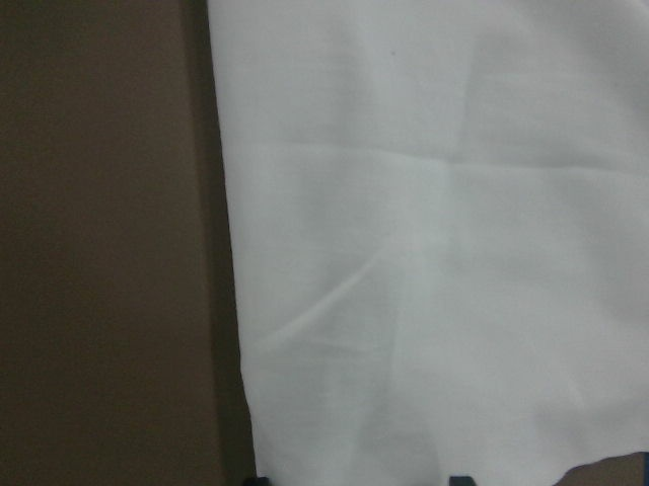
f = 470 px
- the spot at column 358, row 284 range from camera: 17.9 centimetres.
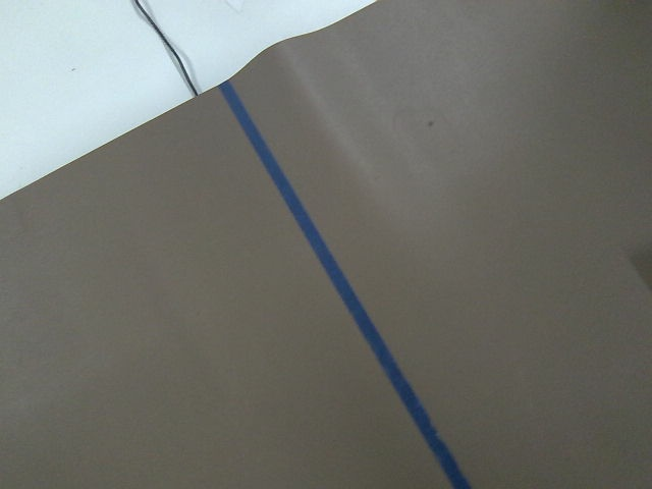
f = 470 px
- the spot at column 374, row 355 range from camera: 32.0 centimetres.
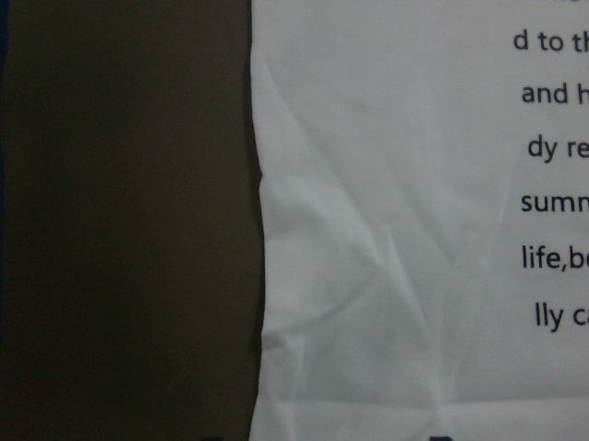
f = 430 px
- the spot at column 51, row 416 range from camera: 15.5 centimetres.
